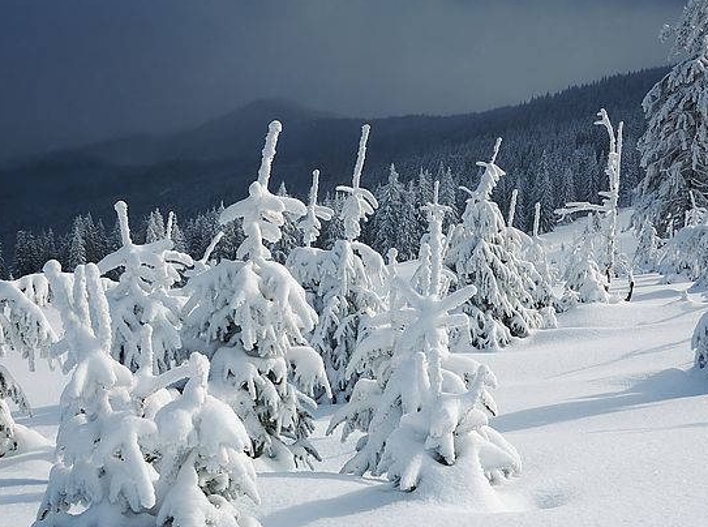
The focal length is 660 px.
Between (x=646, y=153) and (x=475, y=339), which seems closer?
(x=475, y=339)

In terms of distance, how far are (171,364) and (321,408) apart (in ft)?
23.3

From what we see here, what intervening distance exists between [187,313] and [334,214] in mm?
5883

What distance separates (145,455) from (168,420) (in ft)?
1.87

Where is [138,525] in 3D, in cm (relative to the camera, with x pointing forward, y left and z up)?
(497, 161, -197)

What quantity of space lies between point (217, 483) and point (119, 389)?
1044 millimetres

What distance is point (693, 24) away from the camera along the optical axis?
3243 cm

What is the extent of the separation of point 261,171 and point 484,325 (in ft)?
48.9

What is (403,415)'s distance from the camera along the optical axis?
6537mm

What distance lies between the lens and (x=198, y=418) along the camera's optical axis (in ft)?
16.2

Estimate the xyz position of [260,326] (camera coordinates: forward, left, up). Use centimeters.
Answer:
(888, 124, -86)

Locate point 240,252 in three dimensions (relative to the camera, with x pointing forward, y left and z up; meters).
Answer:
(9.17, 1.54, 0.14)

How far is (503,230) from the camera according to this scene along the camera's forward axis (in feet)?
79.1

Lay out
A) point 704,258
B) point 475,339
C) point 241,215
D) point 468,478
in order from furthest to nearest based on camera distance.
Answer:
point 704,258 > point 475,339 > point 241,215 > point 468,478

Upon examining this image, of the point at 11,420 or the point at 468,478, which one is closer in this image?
the point at 468,478

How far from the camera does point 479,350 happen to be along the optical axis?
22016 mm

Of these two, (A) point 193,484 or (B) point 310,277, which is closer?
(A) point 193,484

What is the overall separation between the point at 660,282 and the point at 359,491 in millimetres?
33389

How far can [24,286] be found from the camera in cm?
954

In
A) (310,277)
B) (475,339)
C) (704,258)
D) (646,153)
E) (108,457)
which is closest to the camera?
(108,457)

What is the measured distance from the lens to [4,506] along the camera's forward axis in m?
6.42

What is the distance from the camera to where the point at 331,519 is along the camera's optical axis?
17.5 feet

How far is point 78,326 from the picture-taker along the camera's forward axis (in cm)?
507
